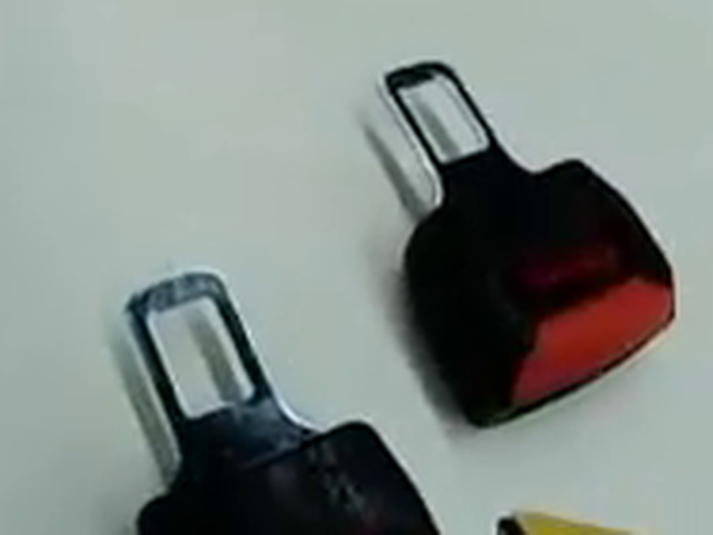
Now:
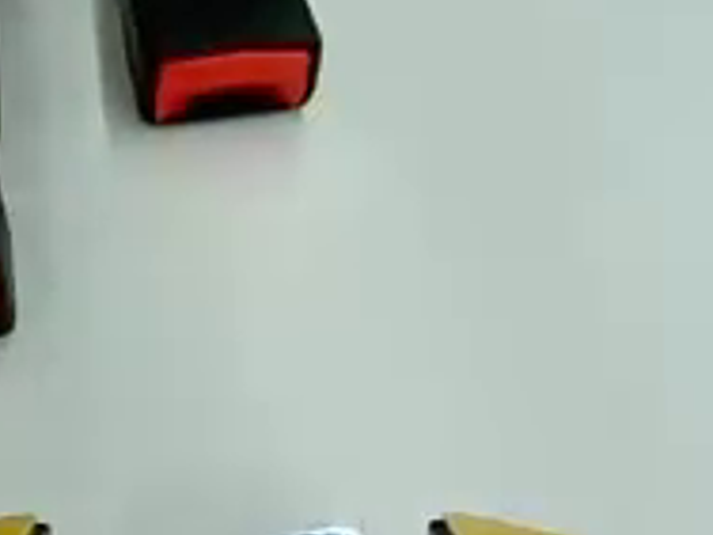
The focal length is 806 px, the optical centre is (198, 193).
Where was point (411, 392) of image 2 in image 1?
out of view
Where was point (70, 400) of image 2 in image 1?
[168, 28]
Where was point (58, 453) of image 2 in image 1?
[171, 64]
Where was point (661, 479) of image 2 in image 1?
[658, 41]
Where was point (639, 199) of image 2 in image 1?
out of view
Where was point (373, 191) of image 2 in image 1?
out of view
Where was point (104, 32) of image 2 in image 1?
out of view
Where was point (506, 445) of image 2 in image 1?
[524, 20]
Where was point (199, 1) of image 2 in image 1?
out of view
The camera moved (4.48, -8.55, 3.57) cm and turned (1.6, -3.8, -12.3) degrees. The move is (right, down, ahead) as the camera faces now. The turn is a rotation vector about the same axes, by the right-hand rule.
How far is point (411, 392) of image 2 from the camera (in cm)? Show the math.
In image 1: out of view, so can't triangulate
Estimated depth ≈ 18.9 cm
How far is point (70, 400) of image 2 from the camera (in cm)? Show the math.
In image 1: (168, 28)
Lens distortion: small
Corrected for the turn = (168, 28) rotated by (-1.6, 3.8, 12.3) degrees = (254, 54)
Disparity in y = 54 - 400 = -346 px
Pixels from centre = 54 - 193 = -139 px
Depth = (focal length × move down - pixels from centre × move ahead) / disparity = (806 × (-8.55) - (-139) × 3.57) / (-346) = (-6891.3 - (-496.23)) / (-346) = -6395.07 / (-346) = 18.5 cm
